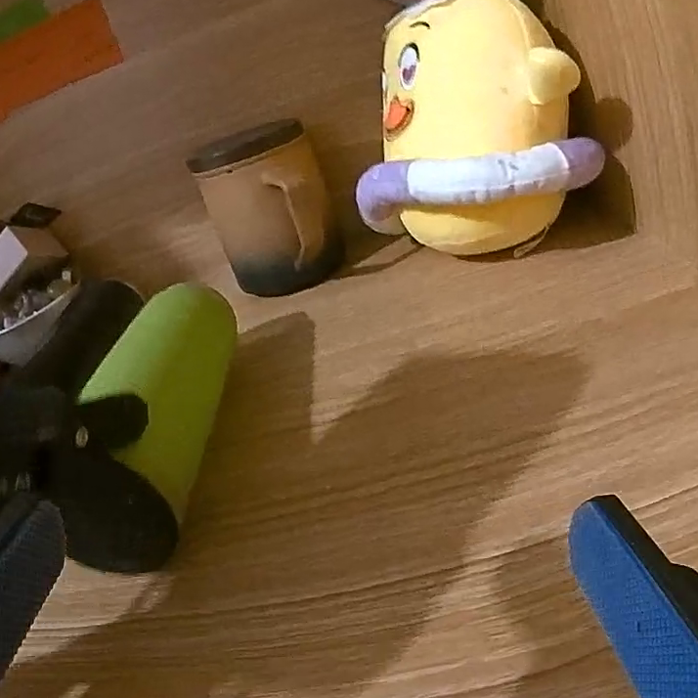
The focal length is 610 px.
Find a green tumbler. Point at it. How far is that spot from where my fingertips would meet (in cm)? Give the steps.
Where the fingertips would meet: at (317, 500), depth ≈ 12.9 cm
Green tumbler: at (169, 357), depth ≈ 27.9 cm
Ahead = object depth - fingertip depth = 27.9 - 12.9 = 15.0 cm
Right of the fingertips ≈ -6.8 cm
Down from the fingertips ≈ -2.5 cm
Distance = √(ahead² + right² + down²) = √(15.0² + (-6.8)² + (-2.5)²) = 16.7 cm
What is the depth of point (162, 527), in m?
0.216
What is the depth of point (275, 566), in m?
0.213
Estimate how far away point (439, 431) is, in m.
0.253
